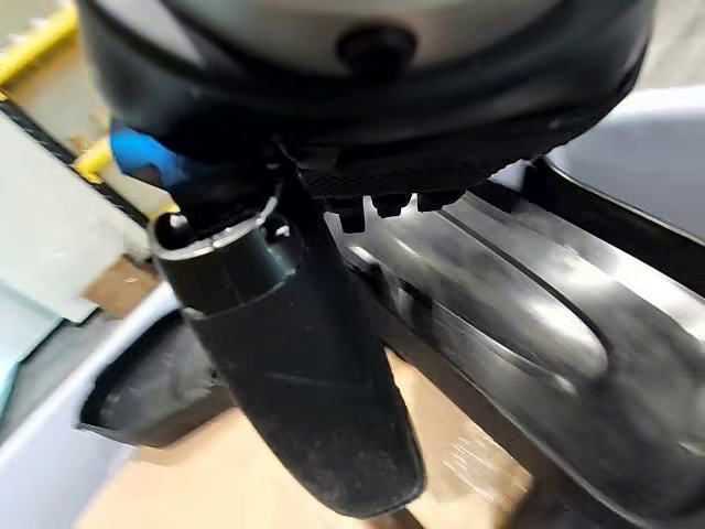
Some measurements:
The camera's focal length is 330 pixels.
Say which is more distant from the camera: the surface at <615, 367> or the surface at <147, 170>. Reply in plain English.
I'd go with the surface at <615, 367>.
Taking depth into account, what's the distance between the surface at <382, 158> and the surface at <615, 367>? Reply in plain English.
About 0.131 metres.
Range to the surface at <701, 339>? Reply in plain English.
I'd estimate 0.123 metres.
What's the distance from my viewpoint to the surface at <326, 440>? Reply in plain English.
Around 0.082 metres.
